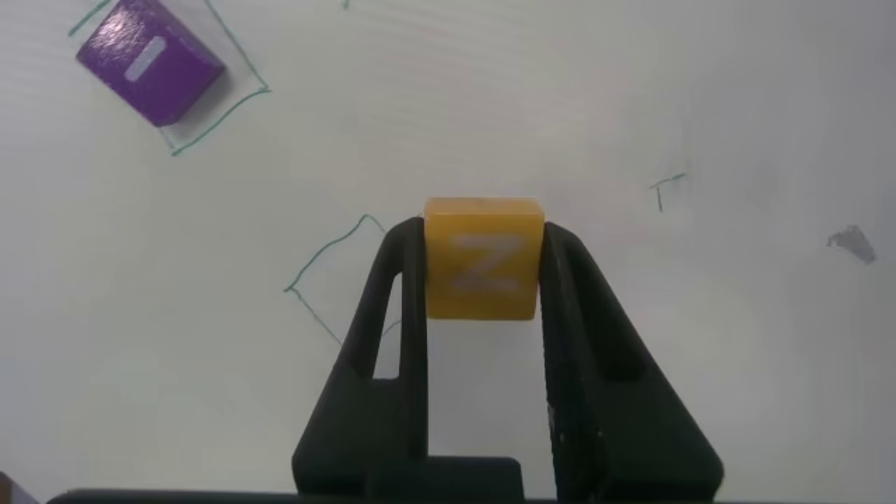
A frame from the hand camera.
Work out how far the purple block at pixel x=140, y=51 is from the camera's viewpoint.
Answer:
14.2 cm
